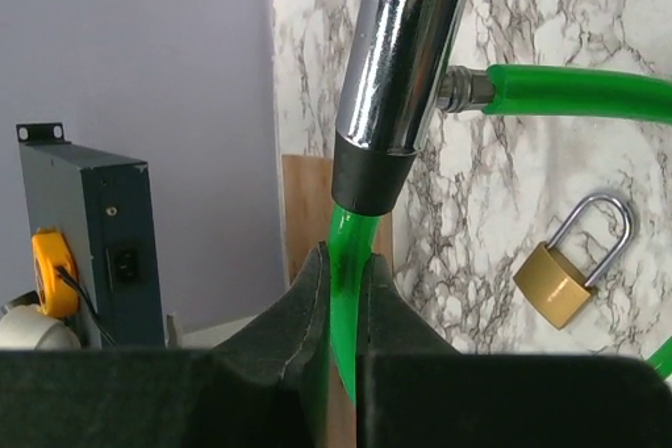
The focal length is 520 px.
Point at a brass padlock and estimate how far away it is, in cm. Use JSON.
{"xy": [547, 277], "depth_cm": 40.8}
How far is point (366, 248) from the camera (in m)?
0.137
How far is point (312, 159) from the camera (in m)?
0.670
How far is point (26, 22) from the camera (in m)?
0.548
